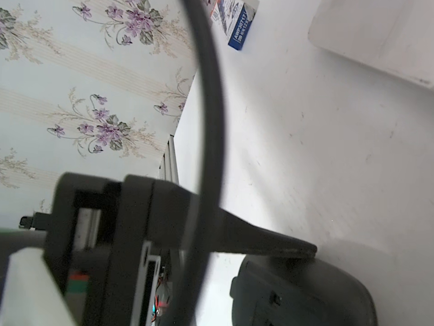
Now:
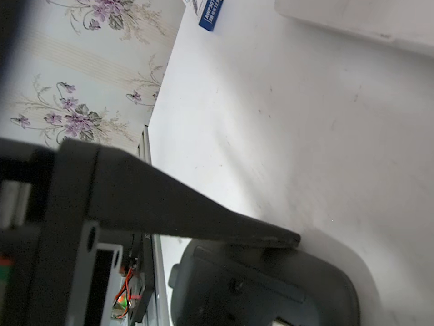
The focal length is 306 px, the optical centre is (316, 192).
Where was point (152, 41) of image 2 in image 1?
[179, 55]
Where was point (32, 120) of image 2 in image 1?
[67, 130]
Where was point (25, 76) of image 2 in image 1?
[62, 89]
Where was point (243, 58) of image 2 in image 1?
[273, 81]
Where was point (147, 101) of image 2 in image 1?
[173, 112]
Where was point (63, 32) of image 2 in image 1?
[98, 48]
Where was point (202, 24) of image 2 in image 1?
[231, 44]
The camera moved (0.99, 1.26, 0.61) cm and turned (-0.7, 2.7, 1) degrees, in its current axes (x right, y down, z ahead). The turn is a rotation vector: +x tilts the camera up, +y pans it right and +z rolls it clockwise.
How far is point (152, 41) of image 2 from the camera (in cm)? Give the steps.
Match in image 1: (179, 55)
Lens distortion: small, but non-square pixels can throw off triangulation
Depth ≈ 57.6 cm
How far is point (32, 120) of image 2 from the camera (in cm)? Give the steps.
Match in image 1: (67, 130)
Lens distortion: small, but non-square pixels can throw off triangulation
Depth ≈ 55.1 cm
